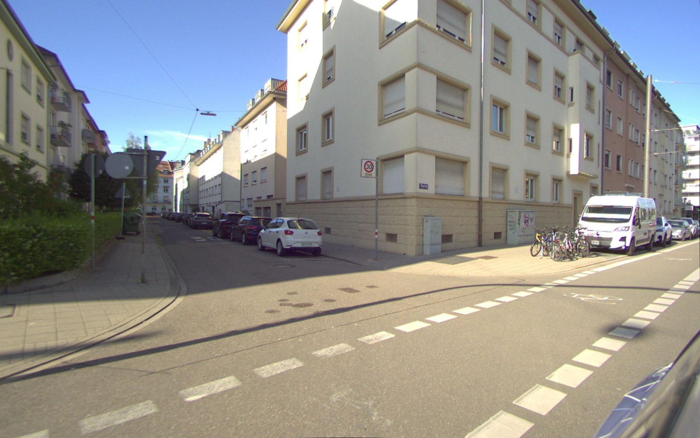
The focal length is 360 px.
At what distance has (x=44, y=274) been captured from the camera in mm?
7117

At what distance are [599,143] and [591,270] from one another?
19.5m

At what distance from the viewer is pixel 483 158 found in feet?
52.8

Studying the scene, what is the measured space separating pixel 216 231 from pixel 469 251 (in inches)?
667

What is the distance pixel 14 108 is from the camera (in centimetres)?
2004

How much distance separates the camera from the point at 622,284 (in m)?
8.03

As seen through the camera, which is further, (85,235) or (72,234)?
(85,235)

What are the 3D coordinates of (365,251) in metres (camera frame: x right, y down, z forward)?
(0.81, 1.40, 14.44)

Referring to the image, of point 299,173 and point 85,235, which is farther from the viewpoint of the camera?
point 299,173

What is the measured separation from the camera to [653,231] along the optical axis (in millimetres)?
16688

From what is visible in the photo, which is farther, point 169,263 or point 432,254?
point 432,254

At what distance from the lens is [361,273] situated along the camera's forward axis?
379 inches

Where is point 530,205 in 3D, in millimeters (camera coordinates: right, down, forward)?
(9899, -472, 19329)

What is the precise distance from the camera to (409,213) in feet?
44.3

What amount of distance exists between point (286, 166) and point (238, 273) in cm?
1643

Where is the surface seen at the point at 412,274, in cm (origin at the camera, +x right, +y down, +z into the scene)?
(174, 148, 933)

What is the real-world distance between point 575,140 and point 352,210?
51.5 feet

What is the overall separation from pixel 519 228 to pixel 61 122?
32.7m

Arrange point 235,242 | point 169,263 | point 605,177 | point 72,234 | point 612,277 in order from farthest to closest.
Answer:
point 605,177, point 235,242, point 169,263, point 612,277, point 72,234

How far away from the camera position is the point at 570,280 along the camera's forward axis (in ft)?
27.5

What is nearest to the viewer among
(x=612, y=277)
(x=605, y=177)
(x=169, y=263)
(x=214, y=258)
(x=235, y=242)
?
(x=612, y=277)

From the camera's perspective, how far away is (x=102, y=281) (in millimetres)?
7848

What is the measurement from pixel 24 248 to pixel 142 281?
2268mm
